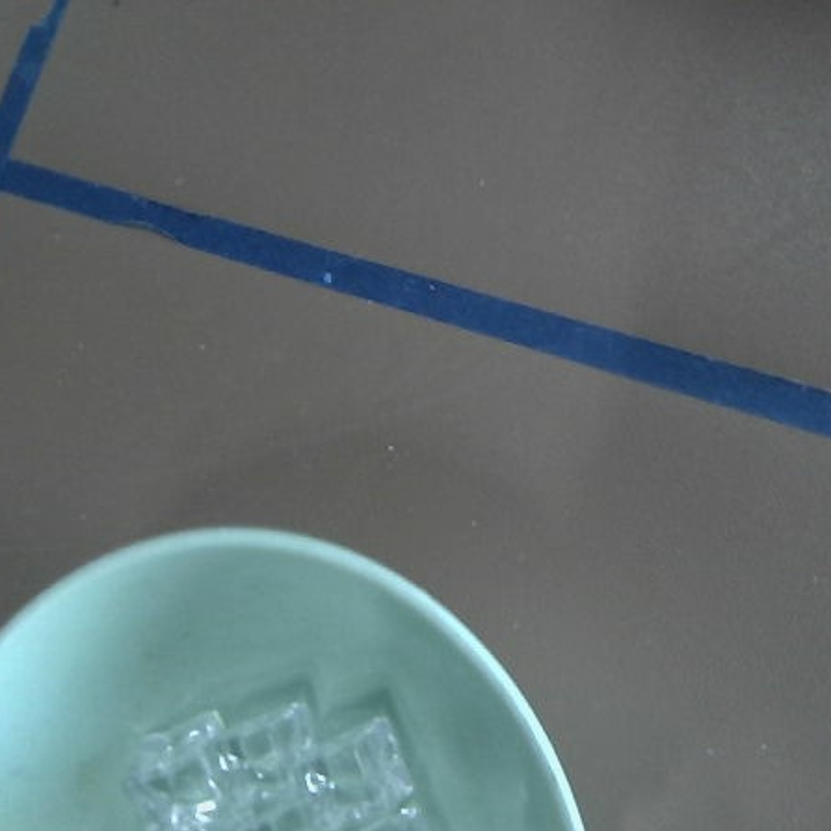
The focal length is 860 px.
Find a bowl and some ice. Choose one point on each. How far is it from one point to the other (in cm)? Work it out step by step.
Bowl: at (99, 631), depth ~ 18.1 cm
Ice: at (283, 789), depth ~ 19.3 cm
Offset in the image plane ~ 5.2 cm
Depth offset = 19.3 - 18.1 = 1.2 cm
Total distance = sqrt(offset in the image plane**2 + depth offset**2) = sqrt(5.2**2 + 1.2**2) = 5.3 cm
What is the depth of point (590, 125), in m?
0.214
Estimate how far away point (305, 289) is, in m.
0.223
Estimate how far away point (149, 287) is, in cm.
23.2
